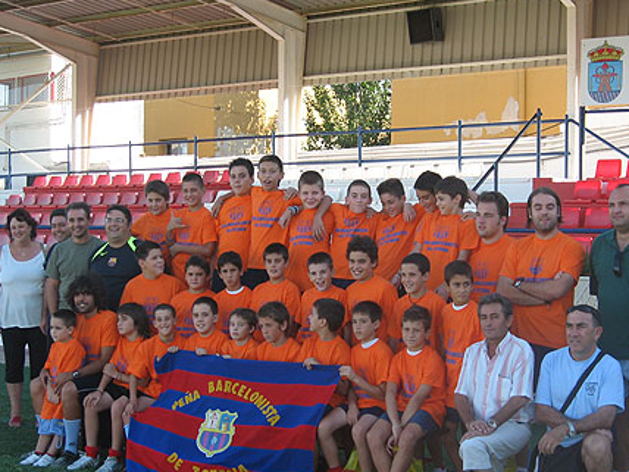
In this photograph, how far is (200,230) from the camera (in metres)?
7.07

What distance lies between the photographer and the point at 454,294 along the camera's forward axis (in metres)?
5.35

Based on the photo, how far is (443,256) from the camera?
5.98 m

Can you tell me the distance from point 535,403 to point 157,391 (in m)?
2.50

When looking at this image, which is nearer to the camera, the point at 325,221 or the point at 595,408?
the point at 595,408

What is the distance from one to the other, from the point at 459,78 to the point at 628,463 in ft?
80.2

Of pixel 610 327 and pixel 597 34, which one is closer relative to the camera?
pixel 610 327

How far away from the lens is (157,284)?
660cm

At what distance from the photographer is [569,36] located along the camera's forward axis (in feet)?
49.5

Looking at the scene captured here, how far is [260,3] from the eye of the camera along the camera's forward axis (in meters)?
17.7

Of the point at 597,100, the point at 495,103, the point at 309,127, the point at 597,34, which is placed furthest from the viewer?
the point at 309,127

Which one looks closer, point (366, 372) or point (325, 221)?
point (366, 372)

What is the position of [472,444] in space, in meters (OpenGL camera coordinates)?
(0.81, -1.07, -4.72)

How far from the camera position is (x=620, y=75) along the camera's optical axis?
39.6 ft

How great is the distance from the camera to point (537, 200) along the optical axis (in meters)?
5.40

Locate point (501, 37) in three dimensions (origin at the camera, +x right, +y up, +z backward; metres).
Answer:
(3.37, 3.57, -16.62)

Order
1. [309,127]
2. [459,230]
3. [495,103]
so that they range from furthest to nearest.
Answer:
[309,127] > [495,103] > [459,230]

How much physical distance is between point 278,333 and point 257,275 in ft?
3.95

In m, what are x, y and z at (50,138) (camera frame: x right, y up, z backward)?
(-7.05, 2.59, -25.05)

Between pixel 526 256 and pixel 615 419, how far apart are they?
3.57 feet

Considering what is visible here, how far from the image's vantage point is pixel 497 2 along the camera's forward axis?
1664cm

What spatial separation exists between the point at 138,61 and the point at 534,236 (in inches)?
673

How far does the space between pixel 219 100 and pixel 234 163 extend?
30821 millimetres
